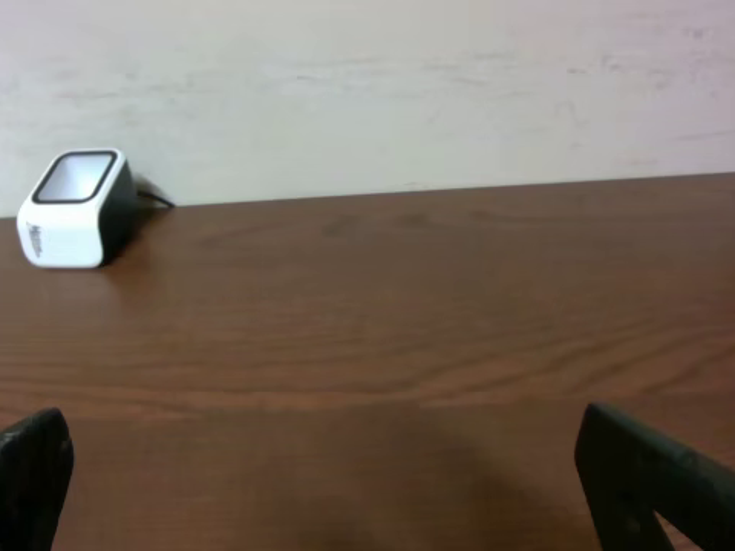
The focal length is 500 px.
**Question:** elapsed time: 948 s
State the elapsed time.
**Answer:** The elapsed time is 948 s.

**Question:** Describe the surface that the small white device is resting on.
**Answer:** It is resting on a brown wooden surface.

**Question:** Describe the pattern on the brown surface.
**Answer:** Wavy wood grain

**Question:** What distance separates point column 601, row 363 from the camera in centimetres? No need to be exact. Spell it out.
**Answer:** Thirty-five centimetres.

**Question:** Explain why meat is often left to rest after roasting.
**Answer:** Resting lets the juices settle back through the meat so that it stays moist when cut.

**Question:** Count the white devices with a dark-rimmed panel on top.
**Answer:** There is one.

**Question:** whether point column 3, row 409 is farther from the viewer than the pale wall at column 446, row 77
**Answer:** No.

